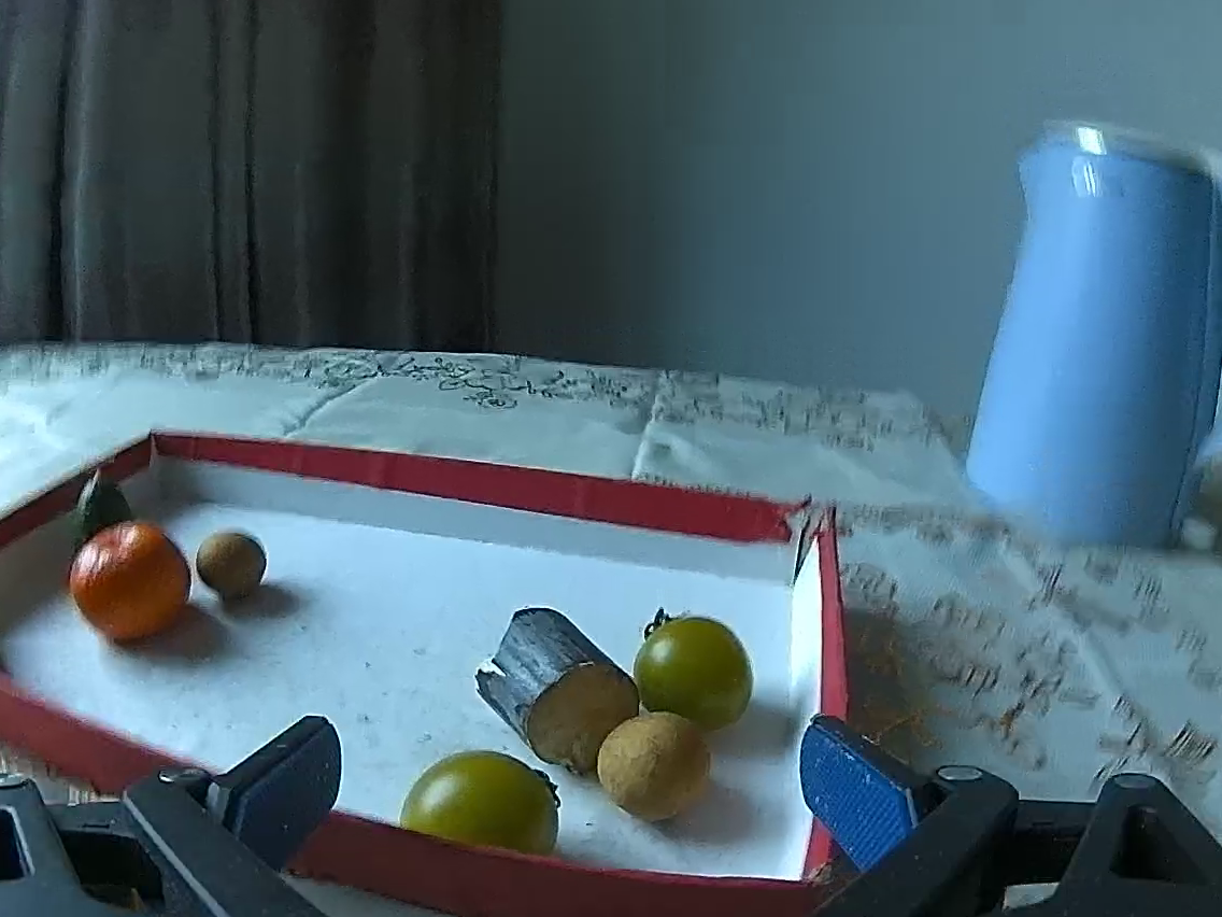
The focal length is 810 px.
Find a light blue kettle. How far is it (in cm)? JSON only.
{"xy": [1095, 433], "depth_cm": 37.4}
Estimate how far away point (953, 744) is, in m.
0.24
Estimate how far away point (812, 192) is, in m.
1.06
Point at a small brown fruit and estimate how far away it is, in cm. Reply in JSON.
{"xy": [653, 762], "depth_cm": 19.5}
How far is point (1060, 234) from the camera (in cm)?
37.3
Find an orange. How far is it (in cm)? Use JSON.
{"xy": [127, 582], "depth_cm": 24.8}
